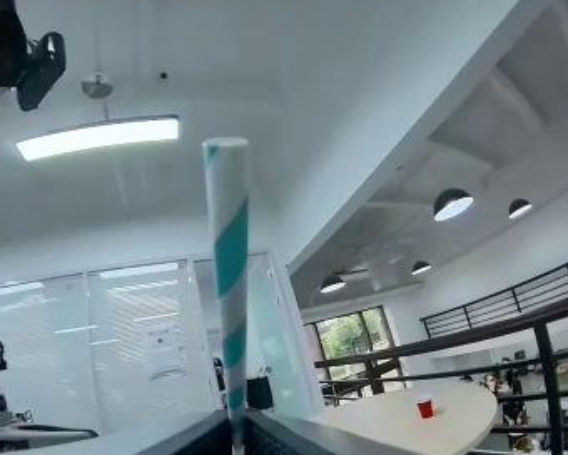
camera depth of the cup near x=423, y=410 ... 0.77 meters.
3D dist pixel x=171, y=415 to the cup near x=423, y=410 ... 1.96 meters.
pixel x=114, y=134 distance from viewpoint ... 1.49 meters.
